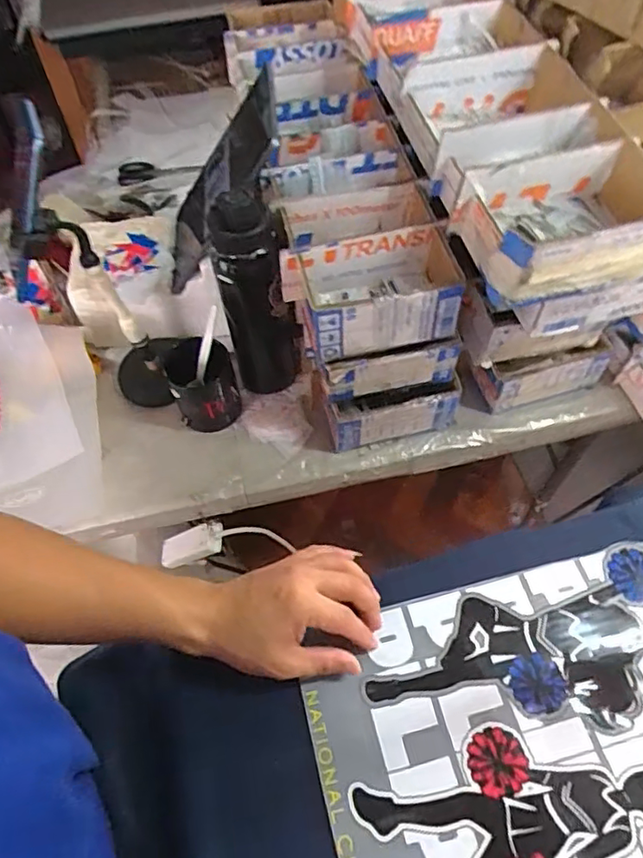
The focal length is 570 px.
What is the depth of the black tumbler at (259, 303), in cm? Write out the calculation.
Edge pixels: (232, 190), (276, 393)
True size ≈ 24.4 cm
Size in pixels = √((276 − 232)² + (393 − 190)²) = 208 px
Distance from the camera = focal length × true size ÷ size in pixels = 570 × 24.4 ÷ 208 = 66.9 cm
